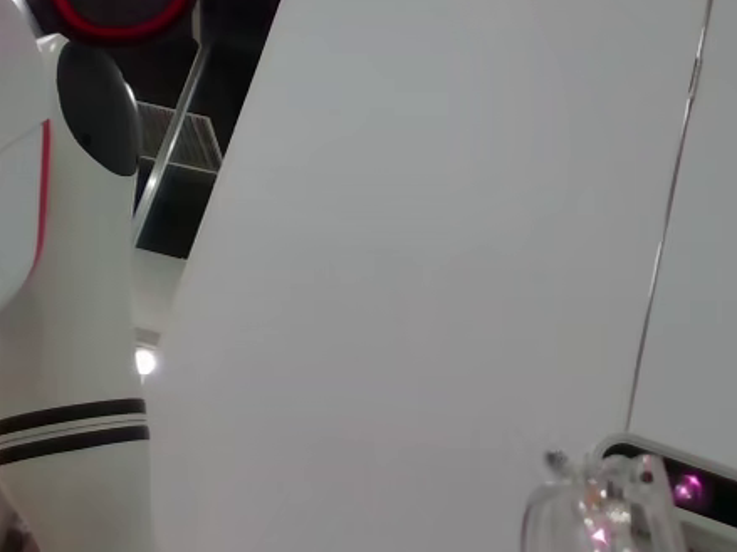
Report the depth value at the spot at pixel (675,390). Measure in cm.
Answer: 83.4 centimeters
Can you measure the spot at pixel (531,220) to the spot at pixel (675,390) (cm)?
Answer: 18.4 centimeters
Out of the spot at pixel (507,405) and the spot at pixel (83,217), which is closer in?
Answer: the spot at pixel (83,217)
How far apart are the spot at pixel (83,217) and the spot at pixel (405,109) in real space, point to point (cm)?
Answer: 51.0 centimeters
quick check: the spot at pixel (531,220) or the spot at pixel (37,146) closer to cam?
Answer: the spot at pixel (37,146)
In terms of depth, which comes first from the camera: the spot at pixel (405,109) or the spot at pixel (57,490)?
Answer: the spot at pixel (57,490)
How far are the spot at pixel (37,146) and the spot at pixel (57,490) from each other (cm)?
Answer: 16.7 centimeters
